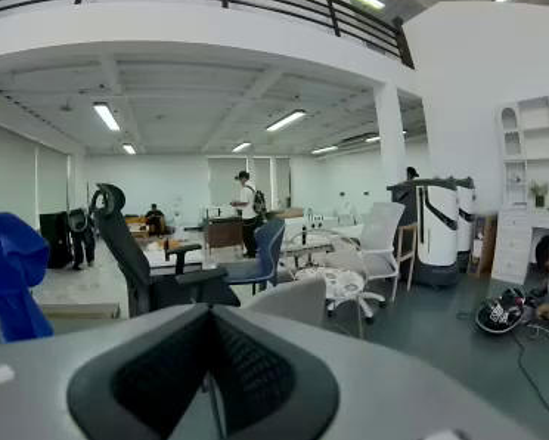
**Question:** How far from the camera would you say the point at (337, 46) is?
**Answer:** 7.4 ft

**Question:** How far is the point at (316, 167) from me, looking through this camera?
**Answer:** 19.1 ft

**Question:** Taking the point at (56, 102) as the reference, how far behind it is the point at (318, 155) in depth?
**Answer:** 12.3 ft

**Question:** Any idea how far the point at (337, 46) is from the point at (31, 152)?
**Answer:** 17.9 ft

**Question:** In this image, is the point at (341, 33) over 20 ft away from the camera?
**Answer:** No

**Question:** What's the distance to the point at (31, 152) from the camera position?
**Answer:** 8.3 ft

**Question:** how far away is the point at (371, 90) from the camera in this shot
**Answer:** 11.1 ft

